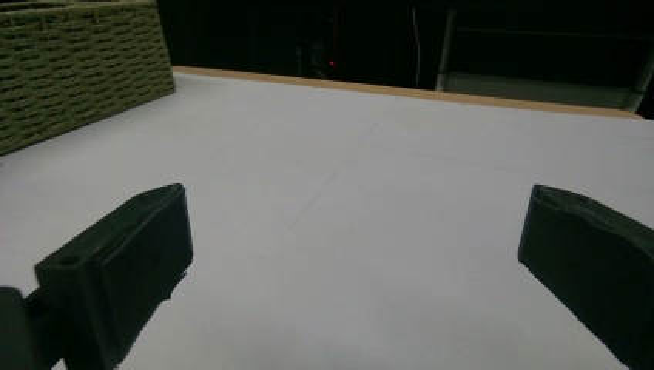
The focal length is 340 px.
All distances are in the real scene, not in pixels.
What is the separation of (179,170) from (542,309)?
11.01 inches

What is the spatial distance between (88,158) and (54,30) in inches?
5.64

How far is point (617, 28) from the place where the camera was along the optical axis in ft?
4.098

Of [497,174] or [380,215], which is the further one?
[497,174]

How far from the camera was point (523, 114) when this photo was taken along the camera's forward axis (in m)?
0.370

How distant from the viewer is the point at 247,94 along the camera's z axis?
0.462 m

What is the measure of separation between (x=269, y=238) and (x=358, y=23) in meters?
1.714

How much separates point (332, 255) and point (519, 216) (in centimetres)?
13.1

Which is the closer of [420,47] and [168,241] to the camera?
[168,241]

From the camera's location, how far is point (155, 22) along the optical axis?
16.90 inches

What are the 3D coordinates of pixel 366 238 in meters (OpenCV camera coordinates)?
(0.026, 0.034, 0.216)

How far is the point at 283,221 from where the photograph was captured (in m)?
0.231

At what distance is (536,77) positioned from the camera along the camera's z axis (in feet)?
4.692

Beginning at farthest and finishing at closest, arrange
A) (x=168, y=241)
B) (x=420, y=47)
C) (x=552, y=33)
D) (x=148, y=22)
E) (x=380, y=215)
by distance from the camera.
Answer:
(x=420, y=47) > (x=552, y=33) > (x=148, y=22) > (x=380, y=215) > (x=168, y=241)

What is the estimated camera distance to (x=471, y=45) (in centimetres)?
145.8

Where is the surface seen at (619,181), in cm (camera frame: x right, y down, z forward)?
(22.6, -0.3, 25.7)

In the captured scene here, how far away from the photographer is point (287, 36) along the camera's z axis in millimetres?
1561
